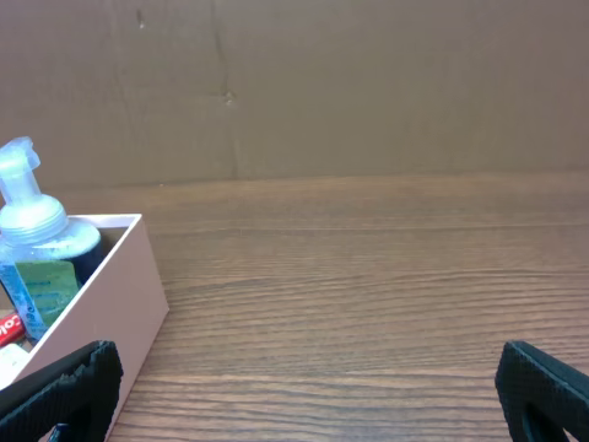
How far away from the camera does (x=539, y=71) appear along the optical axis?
0.531m

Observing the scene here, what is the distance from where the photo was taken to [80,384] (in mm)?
81

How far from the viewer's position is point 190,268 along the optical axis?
17.16 inches

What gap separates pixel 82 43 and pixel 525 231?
614mm

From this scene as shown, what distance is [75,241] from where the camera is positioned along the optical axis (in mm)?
300

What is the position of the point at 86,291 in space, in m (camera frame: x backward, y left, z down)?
(-0.250, 0.129, 0.044)

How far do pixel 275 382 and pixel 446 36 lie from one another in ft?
1.549

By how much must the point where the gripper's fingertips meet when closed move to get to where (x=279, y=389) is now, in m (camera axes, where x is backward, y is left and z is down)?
(-0.200, 0.013, 0.091)

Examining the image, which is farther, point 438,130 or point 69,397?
point 438,130

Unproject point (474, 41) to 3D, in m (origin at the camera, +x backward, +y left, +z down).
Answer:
(-0.515, -0.237, -0.237)

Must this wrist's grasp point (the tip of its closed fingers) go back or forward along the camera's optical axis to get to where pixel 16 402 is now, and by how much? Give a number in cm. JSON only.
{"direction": "back", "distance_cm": 3.0}

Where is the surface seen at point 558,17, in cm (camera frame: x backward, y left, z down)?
(-49.7, -33.9, -26.0)

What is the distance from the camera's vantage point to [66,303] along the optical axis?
0.315m

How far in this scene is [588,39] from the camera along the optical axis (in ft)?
1.666

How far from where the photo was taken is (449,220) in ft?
1.611

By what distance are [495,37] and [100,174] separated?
0.609m

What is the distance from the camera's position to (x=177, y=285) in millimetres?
412

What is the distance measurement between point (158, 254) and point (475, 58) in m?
0.480

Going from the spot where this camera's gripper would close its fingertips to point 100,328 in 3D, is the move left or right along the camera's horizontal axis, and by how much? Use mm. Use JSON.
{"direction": "left", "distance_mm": 129}

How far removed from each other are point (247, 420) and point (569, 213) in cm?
45.9

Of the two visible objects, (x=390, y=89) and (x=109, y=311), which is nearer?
(x=109, y=311)

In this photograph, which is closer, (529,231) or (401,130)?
(529,231)

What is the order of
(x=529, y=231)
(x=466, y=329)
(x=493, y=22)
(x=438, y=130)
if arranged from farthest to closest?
(x=438, y=130) → (x=493, y=22) → (x=529, y=231) → (x=466, y=329)

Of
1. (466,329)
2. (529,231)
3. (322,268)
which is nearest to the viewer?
(466,329)

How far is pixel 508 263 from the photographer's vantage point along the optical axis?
0.407 metres

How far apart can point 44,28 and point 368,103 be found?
1.463ft

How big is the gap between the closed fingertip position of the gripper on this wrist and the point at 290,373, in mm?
229
